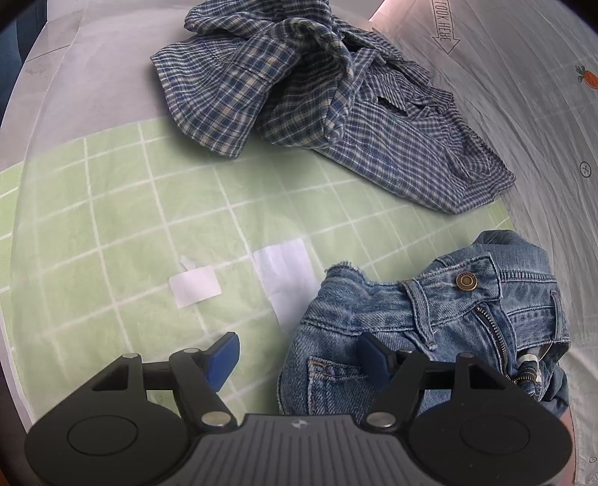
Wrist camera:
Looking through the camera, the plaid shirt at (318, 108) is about 148 mm away.
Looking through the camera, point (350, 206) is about 235 mm away.
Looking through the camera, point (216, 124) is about 162 mm away.
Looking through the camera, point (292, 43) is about 133 mm away.
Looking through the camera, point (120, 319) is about 137 mm away.
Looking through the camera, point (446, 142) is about 350 mm away.
